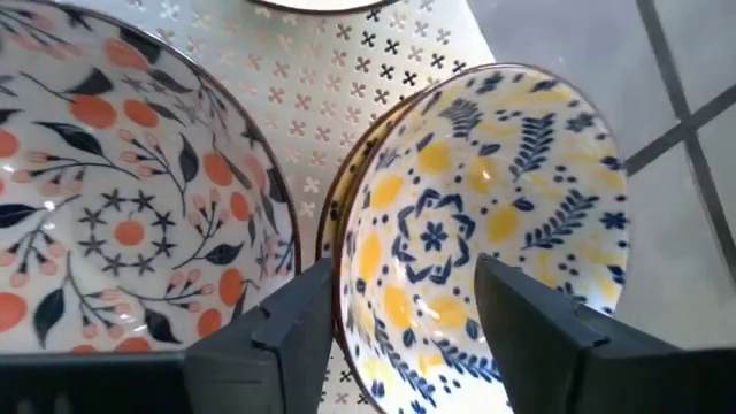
The horizontal and vertical correction to target the blue-and-yellow patterned bowl @ (x=495, y=178) is 43 mm to the right and 9 mm up.
Judging by eye, the blue-and-yellow patterned bowl @ (x=495, y=178) is 166 mm from the camera.
Relative to my fingers, the red-flowered bowl @ (x=150, y=237) is on my left.
The fingertips would draw level with the red-flowered bowl @ (x=150, y=237) after a forward move of 40 mm.
